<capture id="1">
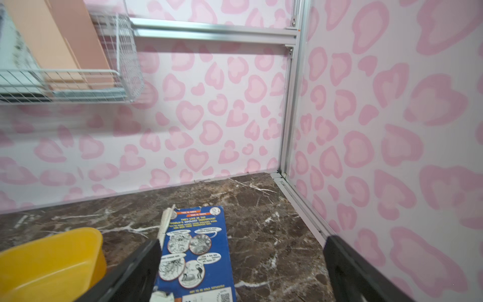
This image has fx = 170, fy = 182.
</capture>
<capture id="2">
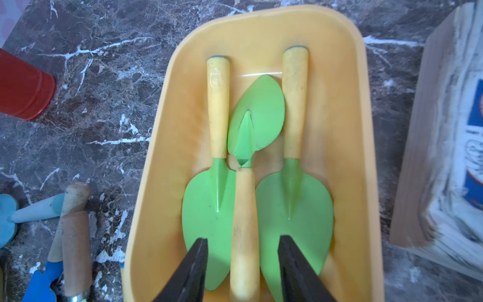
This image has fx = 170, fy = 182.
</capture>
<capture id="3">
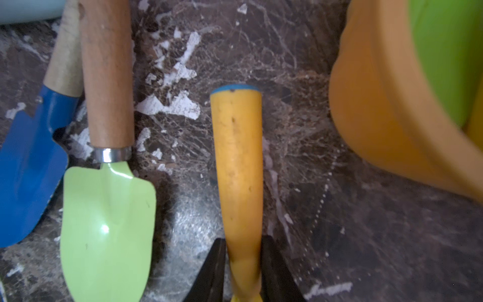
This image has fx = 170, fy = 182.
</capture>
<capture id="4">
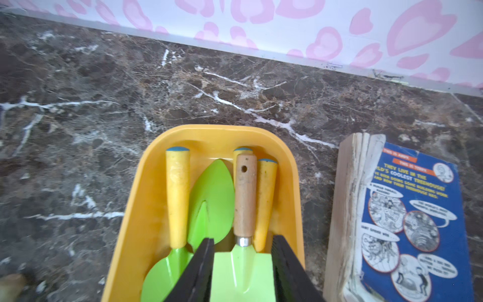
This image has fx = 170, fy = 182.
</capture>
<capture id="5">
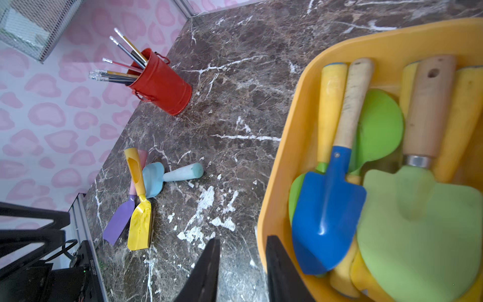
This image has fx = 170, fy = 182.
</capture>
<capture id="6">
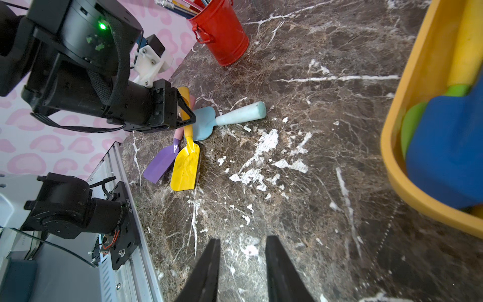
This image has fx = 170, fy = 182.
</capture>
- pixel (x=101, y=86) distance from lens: 19 cm.
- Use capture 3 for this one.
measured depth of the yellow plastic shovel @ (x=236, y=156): 8 cm.
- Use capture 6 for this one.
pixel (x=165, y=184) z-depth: 36 cm.
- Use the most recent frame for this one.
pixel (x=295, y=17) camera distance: 35 cm.
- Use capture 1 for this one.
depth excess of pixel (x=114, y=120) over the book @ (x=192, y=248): 14 cm.
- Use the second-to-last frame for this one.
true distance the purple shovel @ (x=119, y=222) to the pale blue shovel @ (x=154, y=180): 12 cm.
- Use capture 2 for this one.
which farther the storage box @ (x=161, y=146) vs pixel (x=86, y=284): Pixel (x=86, y=284).
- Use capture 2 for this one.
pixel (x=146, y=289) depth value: 13 cm.
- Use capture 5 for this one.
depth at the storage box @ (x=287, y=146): 19 cm.
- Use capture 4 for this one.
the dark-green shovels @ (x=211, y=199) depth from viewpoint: 20 cm.
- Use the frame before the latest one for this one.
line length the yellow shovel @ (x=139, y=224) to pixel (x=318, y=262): 36 cm.
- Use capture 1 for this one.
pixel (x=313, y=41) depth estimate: 43 cm.
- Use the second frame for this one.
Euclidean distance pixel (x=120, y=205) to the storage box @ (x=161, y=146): 13 cm.
